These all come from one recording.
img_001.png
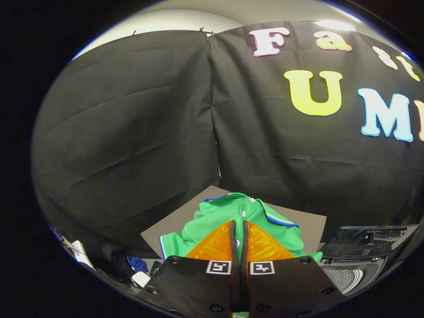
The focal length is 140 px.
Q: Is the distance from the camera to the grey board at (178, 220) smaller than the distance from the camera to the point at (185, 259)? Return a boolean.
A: False
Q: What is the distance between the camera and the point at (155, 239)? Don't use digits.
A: Twenty-nine centimetres
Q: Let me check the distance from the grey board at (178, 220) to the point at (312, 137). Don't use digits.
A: Seventy-five centimetres
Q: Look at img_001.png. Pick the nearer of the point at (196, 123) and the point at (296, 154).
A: The point at (296, 154)
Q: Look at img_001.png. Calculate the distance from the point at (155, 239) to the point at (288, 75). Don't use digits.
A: Ninety-nine centimetres
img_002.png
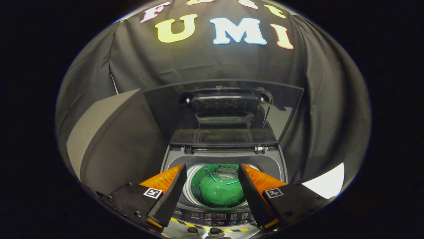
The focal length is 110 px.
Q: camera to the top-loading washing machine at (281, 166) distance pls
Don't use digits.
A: Twenty-five centimetres
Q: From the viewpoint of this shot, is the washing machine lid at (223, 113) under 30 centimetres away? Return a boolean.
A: True
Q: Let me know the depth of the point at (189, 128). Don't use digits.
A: Twenty-eight centimetres
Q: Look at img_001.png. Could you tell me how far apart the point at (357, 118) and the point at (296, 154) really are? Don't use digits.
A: Forty-four centimetres
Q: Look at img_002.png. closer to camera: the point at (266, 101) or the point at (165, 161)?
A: The point at (266, 101)
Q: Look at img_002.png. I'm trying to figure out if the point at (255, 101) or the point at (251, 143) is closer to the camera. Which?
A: The point at (255, 101)
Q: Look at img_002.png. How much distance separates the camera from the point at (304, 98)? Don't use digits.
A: Sixty centimetres
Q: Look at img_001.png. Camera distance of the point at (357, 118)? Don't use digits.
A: Forty-one centimetres
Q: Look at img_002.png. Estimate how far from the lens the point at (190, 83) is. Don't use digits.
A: Twenty centimetres
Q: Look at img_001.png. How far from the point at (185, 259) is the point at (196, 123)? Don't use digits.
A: Eighty-six centimetres
